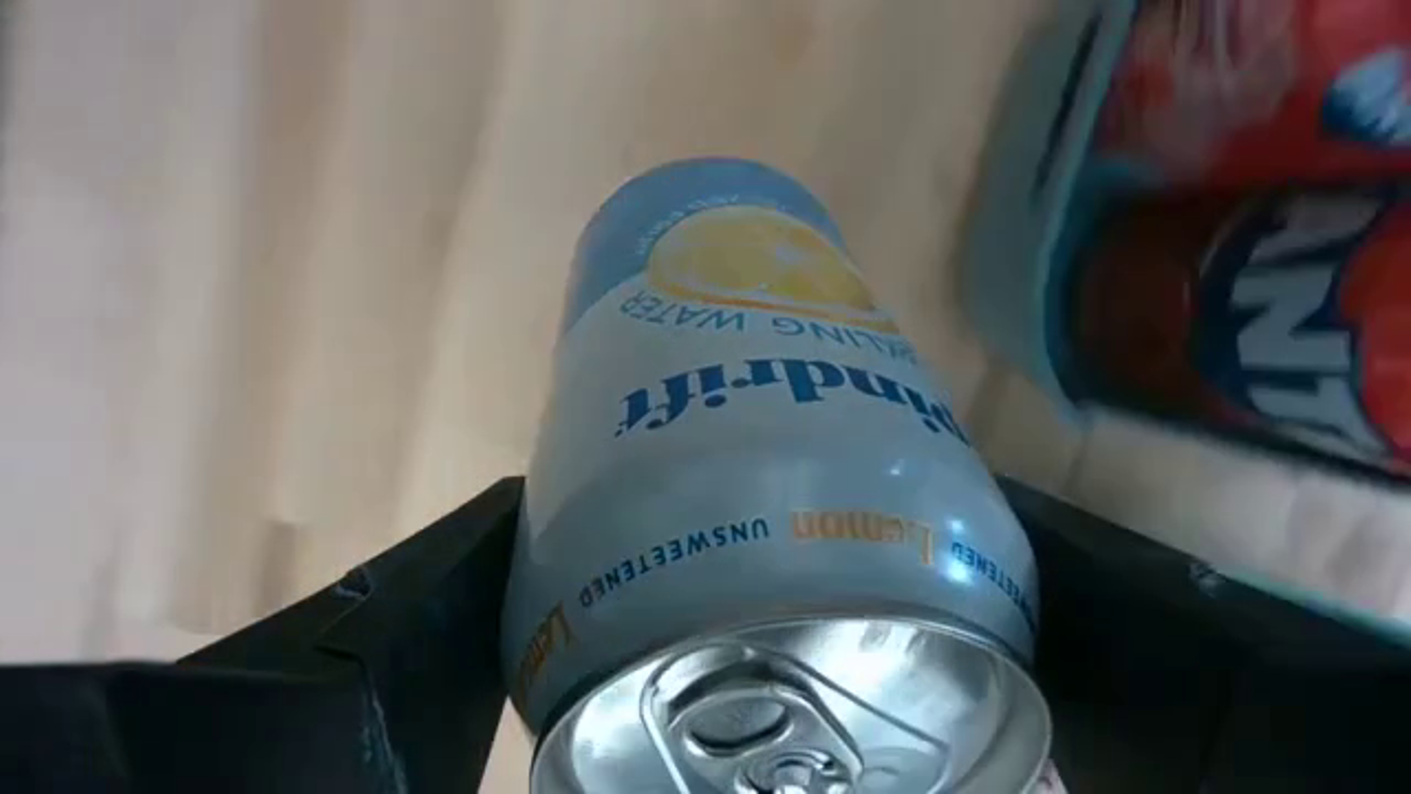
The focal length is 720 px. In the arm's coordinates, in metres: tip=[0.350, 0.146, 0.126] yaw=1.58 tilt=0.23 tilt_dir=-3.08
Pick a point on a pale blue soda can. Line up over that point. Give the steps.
Pale blue soda can: pixel (761, 475)
Where the gripper would land: (773, 515)
Offset right in the picture ≈ -0.005 m
Offset up in the picture ≈ 0.015 m
Picture right, in the arm's axes = (cos(yaw), sin(yaw)) = (cos(1.58), sin(1.58)) = (-0.009, 1.000)
Picture up, in the arm's axes = (-sin(yaw), cos(yaw)) = (-1.000, -0.009)
Move = offset right × picture right + offset up × picture up = -0.005 × (-0.009, 1.000) + 0.015 × (-1.000, -0.009) = (-0.015, -0.005) m
Target = tip + move = (0.350, 0.146) + (-0.015, -0.005) = (0.335, 0.141) m
Distance to move = √((-0.015)² + (-0.005)²) = 0.016 m
Lined up before the move (within 0.02 m)? 0.016 < 0.02, so yes
